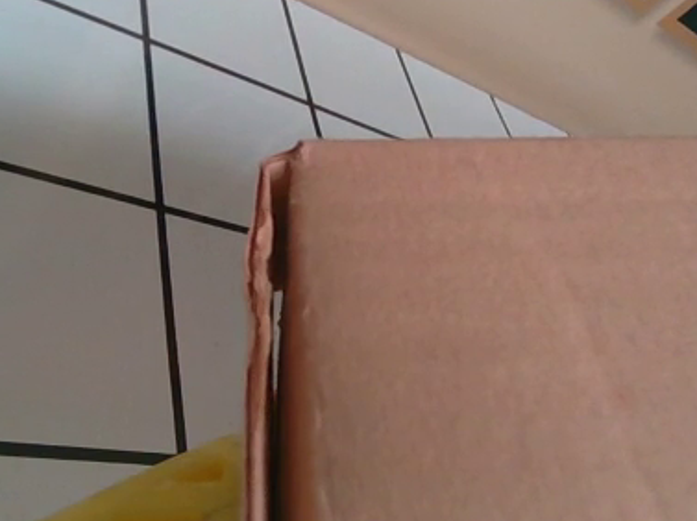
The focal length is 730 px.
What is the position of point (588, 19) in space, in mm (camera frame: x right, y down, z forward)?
(183, -186, 574)

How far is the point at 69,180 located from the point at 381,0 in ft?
1.049

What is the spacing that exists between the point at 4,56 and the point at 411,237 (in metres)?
0.259

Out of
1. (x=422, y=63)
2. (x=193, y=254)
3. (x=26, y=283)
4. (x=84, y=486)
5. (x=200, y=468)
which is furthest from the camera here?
(x=422, y=63)

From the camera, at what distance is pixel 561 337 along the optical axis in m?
0.060

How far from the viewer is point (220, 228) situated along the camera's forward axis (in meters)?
0.297

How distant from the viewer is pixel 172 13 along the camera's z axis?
0.356 meters

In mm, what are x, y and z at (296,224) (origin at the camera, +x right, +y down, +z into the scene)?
(-5, -3, 63)

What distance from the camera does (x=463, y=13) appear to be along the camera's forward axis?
53.8 centimetres

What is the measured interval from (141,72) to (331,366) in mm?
292

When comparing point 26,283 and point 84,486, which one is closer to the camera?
point 84,486

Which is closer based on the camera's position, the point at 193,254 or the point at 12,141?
the point at 12,141

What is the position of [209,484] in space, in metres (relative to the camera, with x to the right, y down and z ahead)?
(-0.015, 0.024, 0.078)

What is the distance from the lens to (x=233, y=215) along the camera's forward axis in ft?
1.004

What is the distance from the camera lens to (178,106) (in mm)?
320

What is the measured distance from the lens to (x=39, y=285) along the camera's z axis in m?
0.227

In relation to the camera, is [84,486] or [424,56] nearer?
[84,486]

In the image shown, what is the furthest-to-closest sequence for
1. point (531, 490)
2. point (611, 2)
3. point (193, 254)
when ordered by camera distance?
point (611, 2) > point (193, 254) > point (531, 490)

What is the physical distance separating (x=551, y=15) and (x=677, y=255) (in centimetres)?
54.3

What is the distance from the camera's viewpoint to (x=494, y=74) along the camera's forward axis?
58.8 cm

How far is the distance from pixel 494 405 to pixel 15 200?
0.221 metres

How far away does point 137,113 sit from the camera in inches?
11.83
